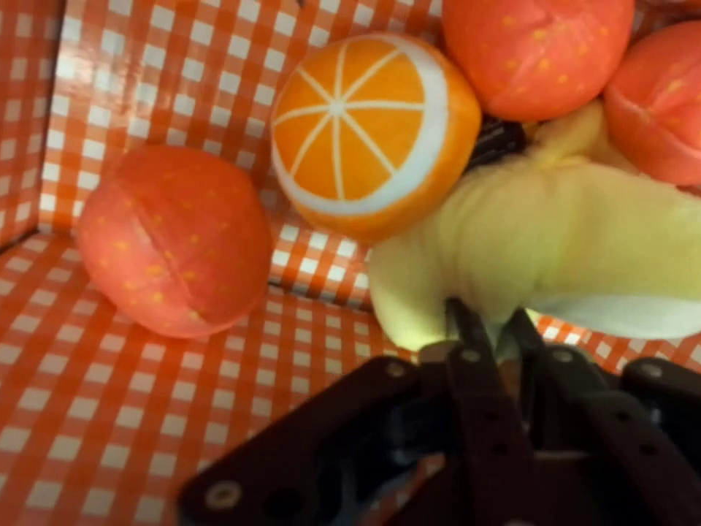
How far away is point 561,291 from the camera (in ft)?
0.479

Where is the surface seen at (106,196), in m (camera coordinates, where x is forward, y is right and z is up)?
(0.134, -0.059, 0.016)

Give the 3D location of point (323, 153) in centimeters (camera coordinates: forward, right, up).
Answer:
(13.7, -0.7, 2.8)

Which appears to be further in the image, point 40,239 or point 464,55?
point 40,239

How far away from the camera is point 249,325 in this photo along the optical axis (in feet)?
0.586

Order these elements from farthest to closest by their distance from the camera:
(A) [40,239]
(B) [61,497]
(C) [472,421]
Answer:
(A) [40,239]
(B) [61,497]
(C) [472,421]

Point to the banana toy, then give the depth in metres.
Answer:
(594, 234), 0.142 metres

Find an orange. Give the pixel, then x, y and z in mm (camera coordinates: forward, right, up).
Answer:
(374, 139), at (133, 6, 31)

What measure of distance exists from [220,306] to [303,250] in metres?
0.057

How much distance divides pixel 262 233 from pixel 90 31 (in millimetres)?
71

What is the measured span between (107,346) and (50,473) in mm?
38

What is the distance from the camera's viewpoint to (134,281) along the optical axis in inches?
5.35

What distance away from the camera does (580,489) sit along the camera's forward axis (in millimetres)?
86

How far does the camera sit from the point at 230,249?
0.467 ft

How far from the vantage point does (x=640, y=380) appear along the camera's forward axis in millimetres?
114

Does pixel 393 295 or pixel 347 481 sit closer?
pixel 347 481

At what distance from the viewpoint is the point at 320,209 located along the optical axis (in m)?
0.144

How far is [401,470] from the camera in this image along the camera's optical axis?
122 mm
